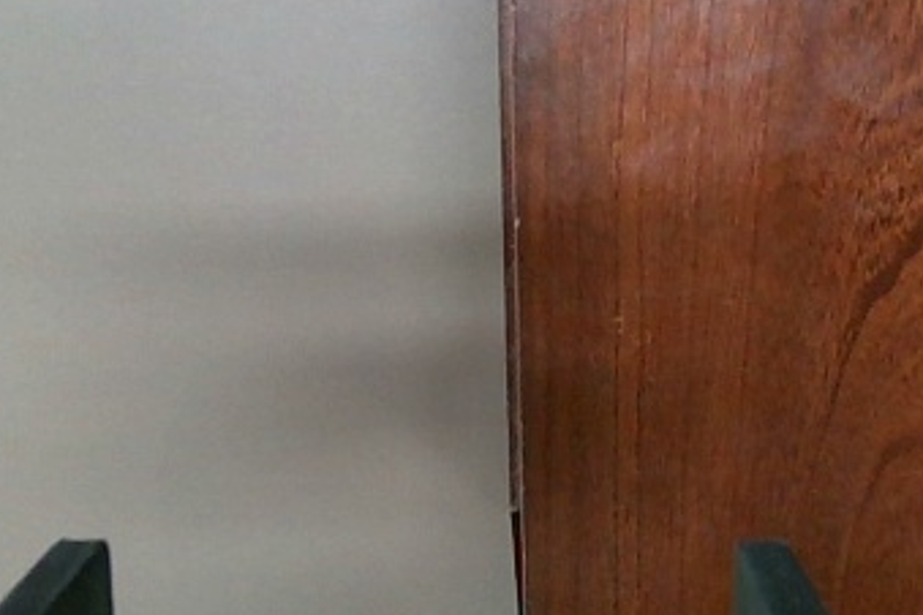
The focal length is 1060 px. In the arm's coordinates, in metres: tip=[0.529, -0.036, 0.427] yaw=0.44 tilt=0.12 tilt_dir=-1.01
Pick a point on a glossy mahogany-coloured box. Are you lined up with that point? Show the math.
Glossy mahogany-coloured box: at (853, 164)
Where the gripper would land: (460, 129)
Gap right in the picture: about 0.147 m
Gap up in the picture: about 0.018 m (measured parallel to the ground, though from here the point appears below the landing spot)
Picture right, in the arm's axes = (cos(yaw), sin(yaw)) = (cos(0.44), sin(0.44)) = (0.905, 0.426)
Picture up, in the arm's axes = (-sin(yaw), cos(yaw)) = (-0.426, 0.905)
Move = gap right * picture right + gap up * picture up = 0.147 * (0.905, 0.426) + 0.018 * (-0.426, 0.905) = (0.125, 0.079) m
Goal = tip + move = (0.529, -0.036) + (0.125, 0.079) = (0.654, 0.043) m
Distance to move = sqrt(0.125^2 + 0.079^2) = 0.148 m
Lined up (within 0.02 m)? 0.148 >= 0.02, so no
